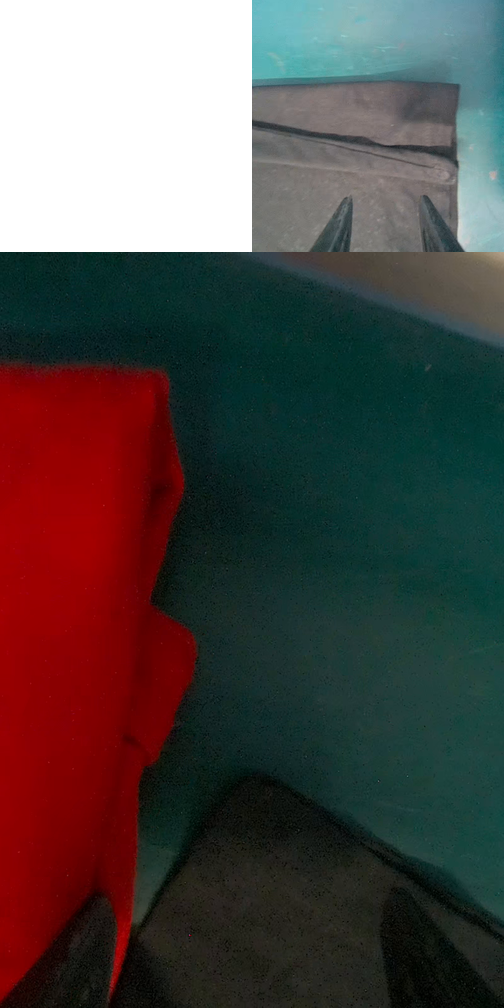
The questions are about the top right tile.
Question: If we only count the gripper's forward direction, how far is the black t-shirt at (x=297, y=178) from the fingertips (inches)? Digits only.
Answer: 2.4

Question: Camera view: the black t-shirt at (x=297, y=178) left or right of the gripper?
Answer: left

